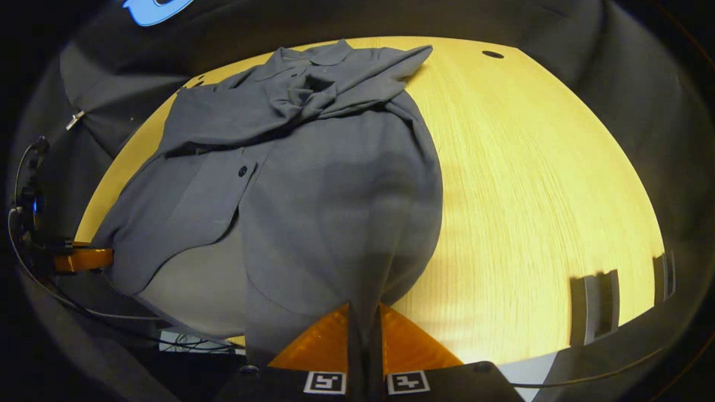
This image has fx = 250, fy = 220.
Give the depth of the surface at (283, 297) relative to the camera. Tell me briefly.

The camera is 0.145 meters from the surface at (283, 297).

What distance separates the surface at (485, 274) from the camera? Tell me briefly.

Somewhere near 0.153 meters.

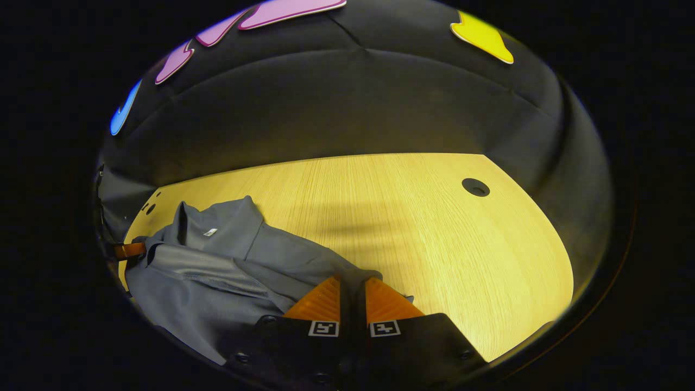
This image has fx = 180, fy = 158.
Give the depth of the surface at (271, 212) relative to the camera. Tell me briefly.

The camera is 0.217 meters from the surface at (271, 212).

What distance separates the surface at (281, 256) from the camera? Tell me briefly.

Somewhere near 0.161 meters.

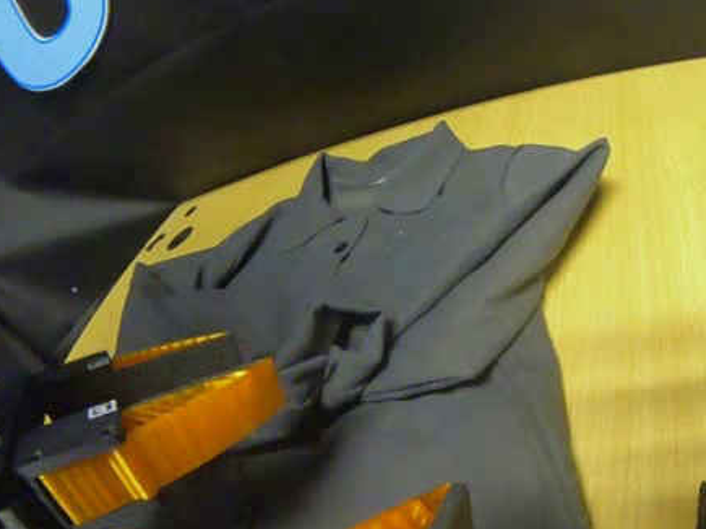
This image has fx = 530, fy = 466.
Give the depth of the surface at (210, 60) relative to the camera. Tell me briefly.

The camera is 0.601 meters from the surface at (210, 60).

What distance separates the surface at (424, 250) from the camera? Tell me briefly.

Somewhere near 0.378 meters.

